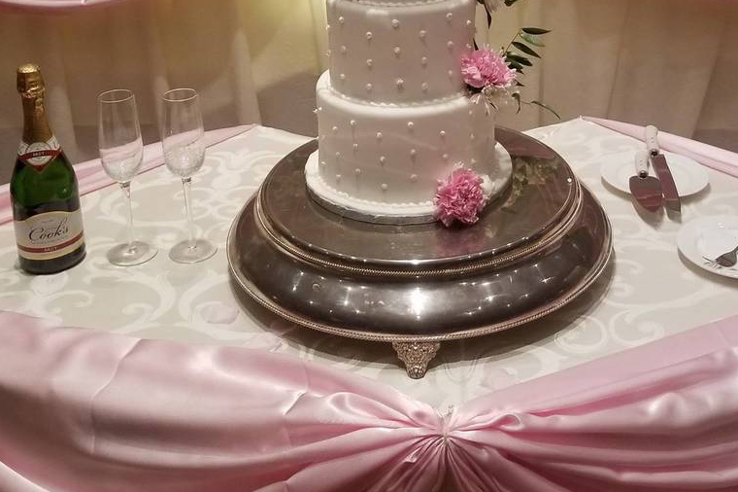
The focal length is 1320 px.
- the silver serving utensil at column 662, row 170 or the silver cake stand farther away: The silver serving utensil.
- the champagne bottle at column 44, row 188 grasp width: 0.3 ft.
- true width of the champagne flute at column 121, row 163: 0.2 ft.
- the champagne bottle at column 44, row 188 maximum length: 0.9 ft.
- the silver cake stand real-world length: 1.6 ft.
- distance from the silver serving utensil at column 662, row 170 to the silver cake stand at column 422, row 260: 1.9 ft.
